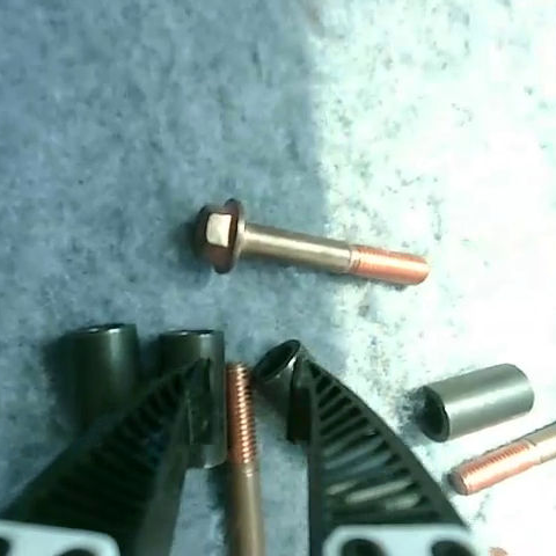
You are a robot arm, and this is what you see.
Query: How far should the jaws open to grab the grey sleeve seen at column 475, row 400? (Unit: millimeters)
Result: The breadth of the grey sleeve seen at column 475, row 400 is about 17 mm.
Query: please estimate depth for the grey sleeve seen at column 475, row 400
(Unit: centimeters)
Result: From where the picture was taken, the grey sleeve seen at column 475, row 400 is about 15.8 cm away.
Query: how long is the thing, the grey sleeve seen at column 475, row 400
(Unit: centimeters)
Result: Along its longest axis, the grey sleeve seen at column 475, row 400 measures 3.6 cm.
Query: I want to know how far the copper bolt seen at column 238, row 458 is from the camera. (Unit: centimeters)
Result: The copper bolt seen at column 238, row 458 has a depth from the camera of 14.2 cm.
